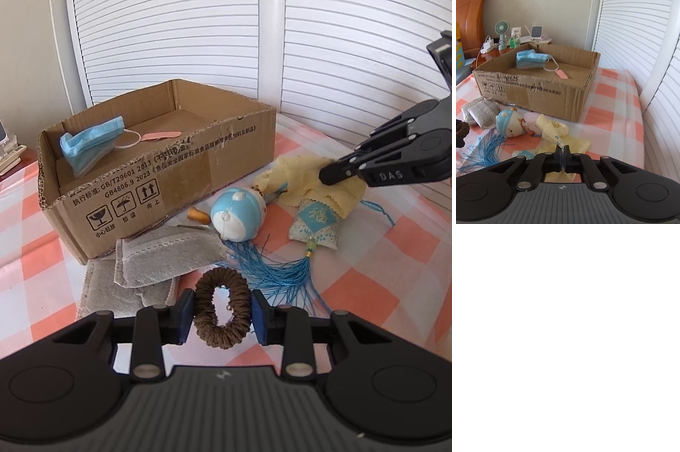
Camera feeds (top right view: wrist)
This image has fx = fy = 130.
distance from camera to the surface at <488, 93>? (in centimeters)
25.3 centimeters
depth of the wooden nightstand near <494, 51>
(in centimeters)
69.6 centimeters
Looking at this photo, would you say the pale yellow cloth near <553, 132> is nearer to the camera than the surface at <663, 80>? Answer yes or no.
Yes
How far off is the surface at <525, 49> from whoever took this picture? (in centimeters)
39.1 centimeters
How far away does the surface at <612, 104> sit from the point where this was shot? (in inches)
11.5 inches
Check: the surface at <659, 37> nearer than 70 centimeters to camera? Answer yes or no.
Yes
